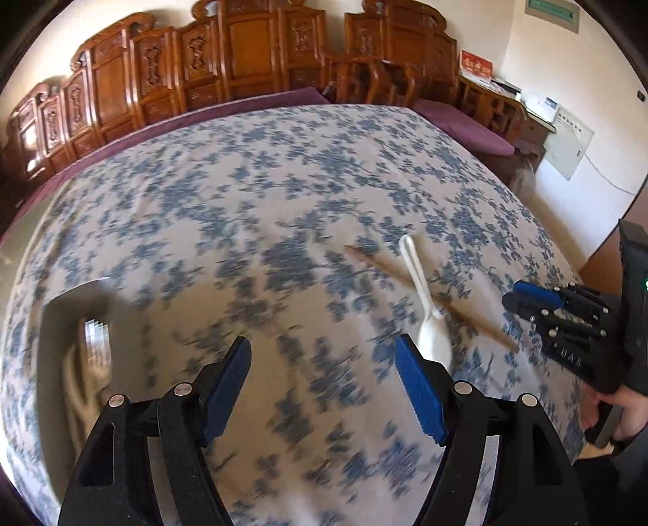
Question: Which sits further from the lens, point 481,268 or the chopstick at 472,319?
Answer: Point 481,268 sits farther back.

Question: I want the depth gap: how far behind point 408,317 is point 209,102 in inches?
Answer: Point 209,102 is farther by 25.5 in.

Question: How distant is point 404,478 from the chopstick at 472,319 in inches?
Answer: Close to 6.1 in.

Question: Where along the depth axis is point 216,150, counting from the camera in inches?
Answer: I'd say 14.2 in.

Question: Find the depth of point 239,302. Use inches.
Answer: Around 8.2 in.

